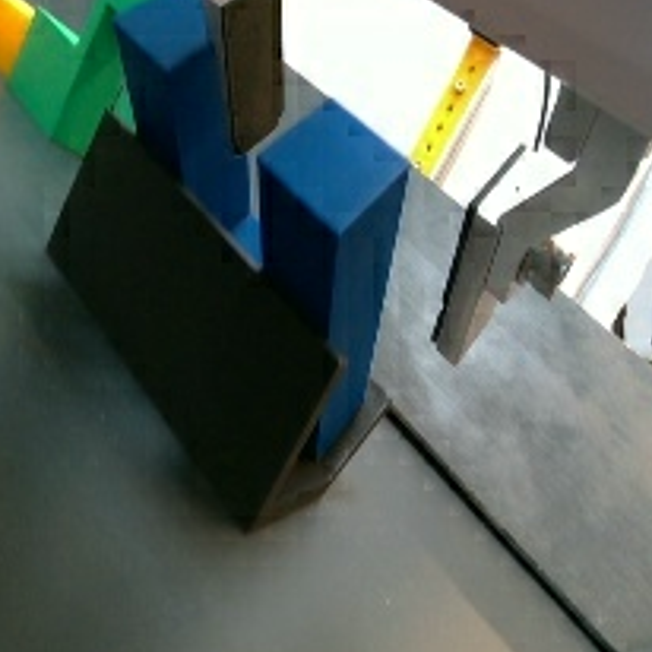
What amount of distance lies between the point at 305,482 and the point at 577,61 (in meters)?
0.141

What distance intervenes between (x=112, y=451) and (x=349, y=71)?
22.66 inches

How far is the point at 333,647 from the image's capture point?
0.454ft

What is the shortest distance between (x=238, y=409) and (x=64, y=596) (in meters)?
0.066

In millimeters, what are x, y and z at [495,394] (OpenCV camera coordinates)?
(131, 40, 388)

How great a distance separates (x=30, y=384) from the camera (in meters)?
0.129

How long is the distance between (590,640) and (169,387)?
29.7 centimetres

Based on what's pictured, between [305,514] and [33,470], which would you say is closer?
[33,470]

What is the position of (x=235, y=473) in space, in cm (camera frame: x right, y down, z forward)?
(-2.7, 3.4, 15.1)

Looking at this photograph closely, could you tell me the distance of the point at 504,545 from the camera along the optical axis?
1.109ft

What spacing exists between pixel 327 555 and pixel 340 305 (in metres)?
0.070

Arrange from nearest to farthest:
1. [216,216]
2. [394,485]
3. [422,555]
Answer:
[216,216], [422,555], [394,485]

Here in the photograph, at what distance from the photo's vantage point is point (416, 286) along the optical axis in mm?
432

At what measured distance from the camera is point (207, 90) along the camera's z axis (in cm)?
16.1

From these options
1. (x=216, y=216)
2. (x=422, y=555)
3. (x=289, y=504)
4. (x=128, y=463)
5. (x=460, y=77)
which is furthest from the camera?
(x=460, y=77)

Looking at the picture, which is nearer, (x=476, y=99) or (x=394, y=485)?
(x=394, y=485)

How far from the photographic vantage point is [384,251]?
14.9 cm

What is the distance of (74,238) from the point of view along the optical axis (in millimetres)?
184

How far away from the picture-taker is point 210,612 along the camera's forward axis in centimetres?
11.6

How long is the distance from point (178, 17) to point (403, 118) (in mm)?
503

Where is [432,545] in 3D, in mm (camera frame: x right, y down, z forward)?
(52, 82, 247)

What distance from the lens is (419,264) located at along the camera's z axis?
445 millimetres

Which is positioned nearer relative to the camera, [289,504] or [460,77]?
[289,504]
